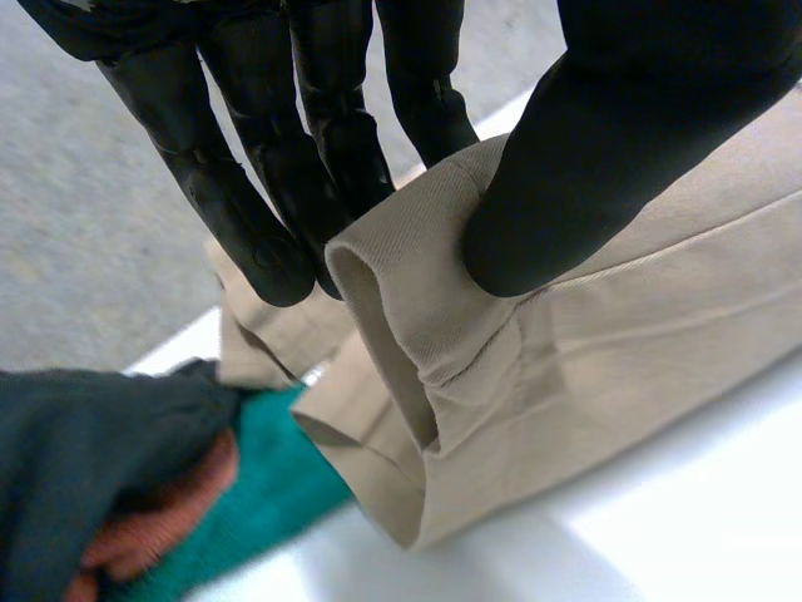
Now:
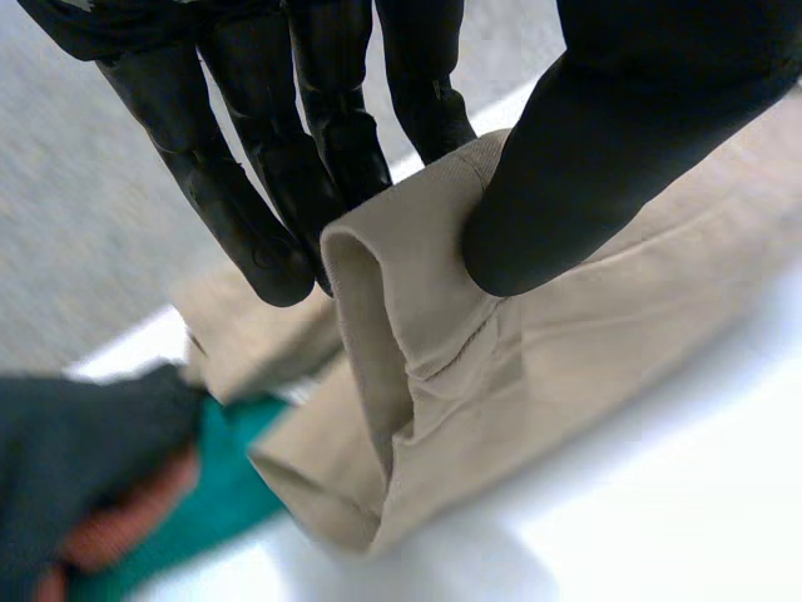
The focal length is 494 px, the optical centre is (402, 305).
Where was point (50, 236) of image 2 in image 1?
[81, 247]
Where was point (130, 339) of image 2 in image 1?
[164, 350]
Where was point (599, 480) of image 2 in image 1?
[716, 446]
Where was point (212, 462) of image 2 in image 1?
[251, 460]
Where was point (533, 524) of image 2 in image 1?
[639, 503]
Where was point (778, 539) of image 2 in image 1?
out of view
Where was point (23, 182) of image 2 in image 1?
[52, 194]
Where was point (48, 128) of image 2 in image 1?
[75, 138]
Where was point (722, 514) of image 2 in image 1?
out of view
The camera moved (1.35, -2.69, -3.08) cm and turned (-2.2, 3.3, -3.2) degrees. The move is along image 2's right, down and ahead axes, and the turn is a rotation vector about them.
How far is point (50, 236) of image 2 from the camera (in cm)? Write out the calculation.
In image 1: (81, 247)
Lens distortion: small
With the camera's turn undone = (81, 247) rotated by (2.2, -3.3, 3.2) degrees = (41, 205)
Parallax in y = 205 - 236 = -31 px
Pixels from centre = 205 - 305 = -100 px
Depth = (focal length * move down - pixels from centre * move ahead) / parallax = (494 * (-2.69) - (-100) * (-3.08)) / (-31) = (-1328.86 - 308) / (-31) = -1636.86 / (-31) = 52.8 cm
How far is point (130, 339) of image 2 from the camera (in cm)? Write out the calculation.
In image 1: (164, 350)
Lens distortion: small
With the camera's turn undone = (164, 350) rotated by (2.2, -3.3, 3.2) degrees = (127, 317)
Parallax in y = 317 - 339 = -22 px
Pixels from centre = 317 - 305 = 12 px
Depth = (focal length * move down - pixels from centre * move ahead) / parallax = (494 * (-2.69) - 12 * (-3.08)) / (-22) = (-1328.86 - (-36.96)) / (-22) = -1291.9 / (-22) = 58.7 cm
